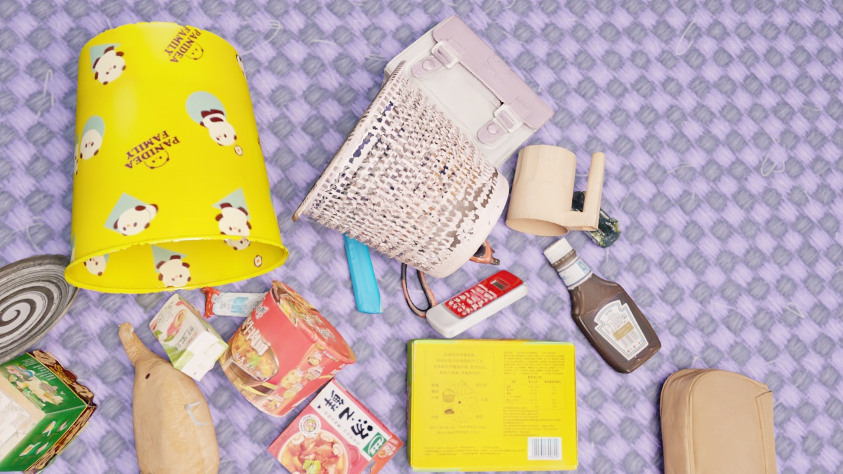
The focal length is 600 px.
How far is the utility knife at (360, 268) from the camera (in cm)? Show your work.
Opposite edges: (354, 238), (369, 314)
Real size across the line of sight ≈ 10.3 cm
Size in pixels = √((369 − 354)² + (314 − 238)²) = 77 px
Distance from the camera = focal length × real size ÷ size in pixels = 600 × 10.3 ÷ 77 = 80.3 cm
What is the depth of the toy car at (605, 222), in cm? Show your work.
Opposite edges: (572, 198), (618, 239)
Real size across the line of sight ≈ 8.5 cm
Size in pixels = √((618 − 572)² + (239 − 198)²) = 62 px
Distance from the camera = focal length × real size ÷ size in pixels = 600 × 8.5 ÷ 62 = 82.3 cm
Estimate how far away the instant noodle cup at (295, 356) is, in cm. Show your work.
Opposite edges: (272, 281), (354, 363)
Real size across the line of sight ≈ 13.7 cm
Size in pixels = √((354 − 272)² + (363 − 281)²) = 116 px
Distance from the camera = focal length × real size ÷ size in pixels = 600 × 13.7 ÷ 116 = 70.9 cm
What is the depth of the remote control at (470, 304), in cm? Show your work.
Opposite edges: (433, 328), (521, 279)
Real size across the line of sight ≈ 13.0 cm
Size in pixels = √((521 − 433)² + (328 − 279)²) = 101 px
Distance from the camera = focal length × real size ÷ size in pixels = 600 × 13.0 ÷ 101 = 77.2 cm
